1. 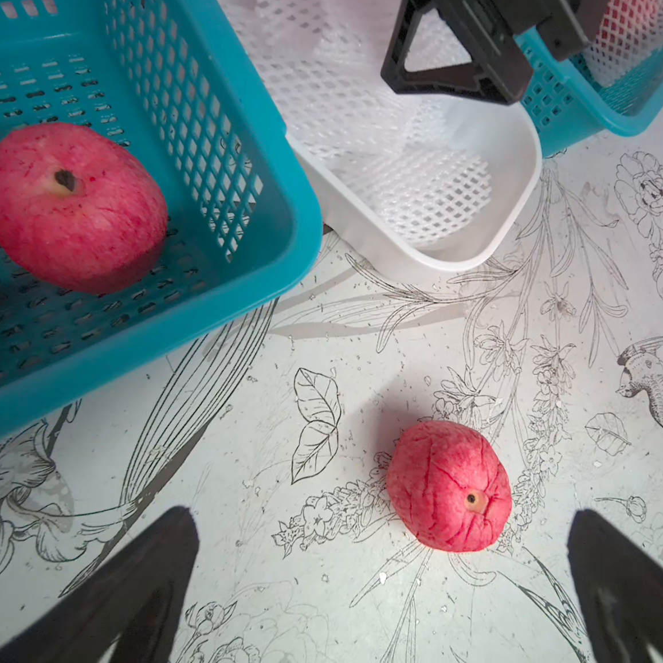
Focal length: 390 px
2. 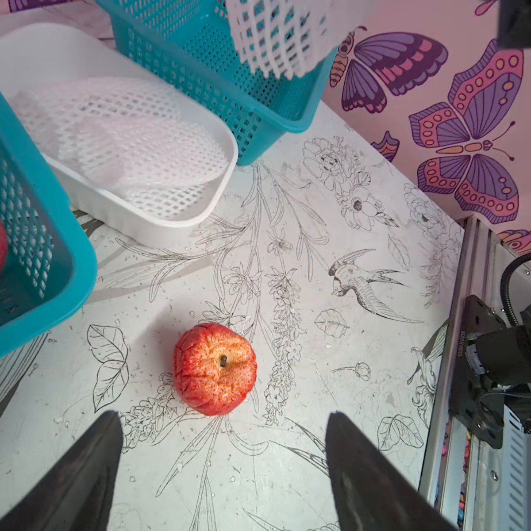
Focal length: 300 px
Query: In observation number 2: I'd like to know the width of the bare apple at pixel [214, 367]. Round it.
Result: 0.07 metres
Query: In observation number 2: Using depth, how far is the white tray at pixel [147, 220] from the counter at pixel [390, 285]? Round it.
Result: 0.35 metres
